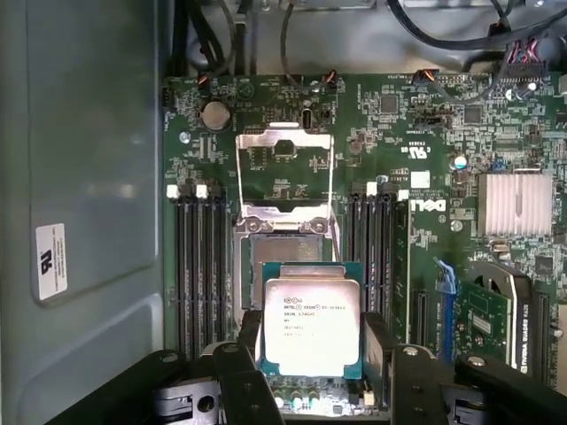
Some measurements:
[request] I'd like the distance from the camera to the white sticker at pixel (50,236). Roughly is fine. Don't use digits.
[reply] Six inches.
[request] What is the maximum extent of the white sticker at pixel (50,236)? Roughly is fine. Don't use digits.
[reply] One inch.
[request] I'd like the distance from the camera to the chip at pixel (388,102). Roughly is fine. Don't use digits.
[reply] Ten inches.
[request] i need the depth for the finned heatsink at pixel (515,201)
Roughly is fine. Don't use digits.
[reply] Nine inches.
